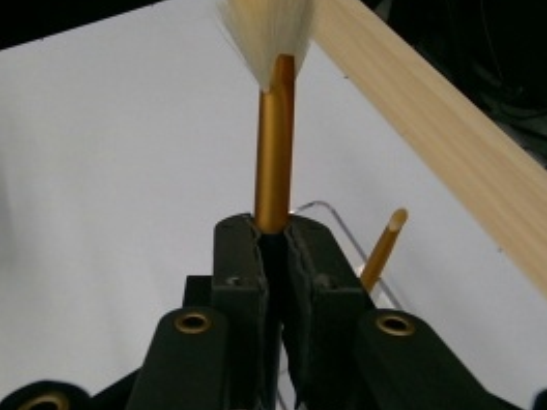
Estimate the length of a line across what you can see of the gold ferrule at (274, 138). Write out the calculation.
True size ≈ 3.6 cm
Opposite edges: (270, 233), (279, 57)
Apparent size = √((279 - 270)² + (233 - 57)²) = 176 px
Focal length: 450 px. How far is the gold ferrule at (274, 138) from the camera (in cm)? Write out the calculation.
Depth = focal length × true size / apparent size = 450 × 3.6 / 176 = 9.2 cm
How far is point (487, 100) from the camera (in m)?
1.436
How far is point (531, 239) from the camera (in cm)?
34.1
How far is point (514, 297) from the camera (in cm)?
29.2
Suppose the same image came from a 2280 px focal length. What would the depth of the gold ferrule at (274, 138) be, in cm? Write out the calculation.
Depth = focal length × true size / apparent size = 2280 × 3.6 / 176 = 46.6 cm
